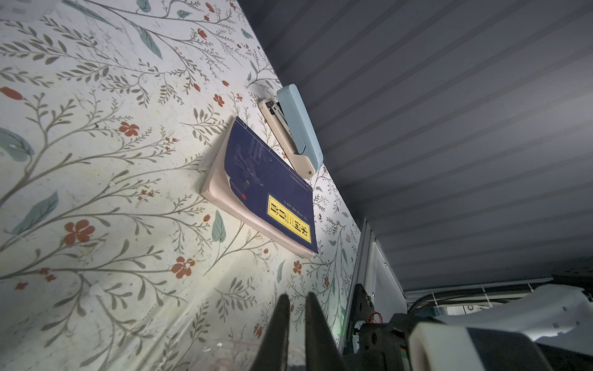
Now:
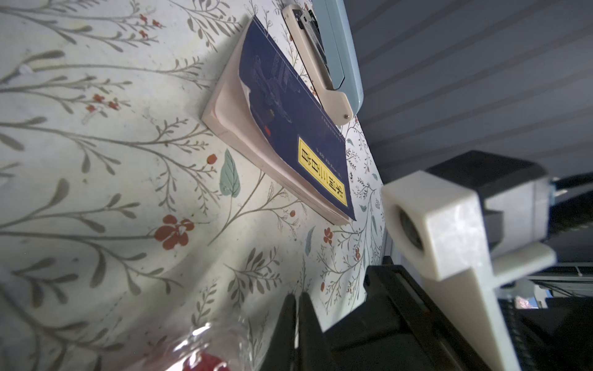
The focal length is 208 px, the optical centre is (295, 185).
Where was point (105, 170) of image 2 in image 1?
[146, 232]
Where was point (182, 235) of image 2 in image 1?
[187, 269]
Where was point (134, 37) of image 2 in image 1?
[162, 152]
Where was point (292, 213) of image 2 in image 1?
[265, 251]
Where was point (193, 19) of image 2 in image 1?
[196, 130]
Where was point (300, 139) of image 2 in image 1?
[270, 196]
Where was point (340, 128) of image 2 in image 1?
[308, 180]
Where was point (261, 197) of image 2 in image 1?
[241, 240]
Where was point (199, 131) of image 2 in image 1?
[199, 201]
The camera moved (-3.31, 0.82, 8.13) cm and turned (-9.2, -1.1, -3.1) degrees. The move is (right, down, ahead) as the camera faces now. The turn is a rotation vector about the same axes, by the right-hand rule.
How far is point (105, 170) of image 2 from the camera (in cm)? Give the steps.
In image 1: (146, 232)
Lens distortion: small
With the camera's turn undone = (146, 232) rotated by (9.2, 1.1, 3.1) degrees = (153, 190)
Parallax in x = 153 − 105 = 48 px
Pixels from centre = 153 − 295 = -142 px
Depth = (focal length × move right − pixels from centre × move ahead) / parallax = (208 × (-3.31) − (-142) × 8.13) / 48 = (-688.48 − (-1154.46)) / 48 = 465.98 / 48 = 9.7 cm
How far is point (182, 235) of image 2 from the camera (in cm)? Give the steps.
In image 1: (187, 269)
Lens distortion: small
With the camera's turn undone = (187, 269) rotated by (9.2, 1.1, 3.1) degrees = (194, 226)
Parallax in x = 194 − 182 = 12 px
Pixels from centre = 194 − 295 = -101 px
Depth = (focal length × move right − pixels from centre × move ahead) / parallax = (208 × (-3.31) − (-101) × 8.13) / 12 = (-688.48 − (-821.13)) / 12 = 132.65 / 12 = 11.1 cm
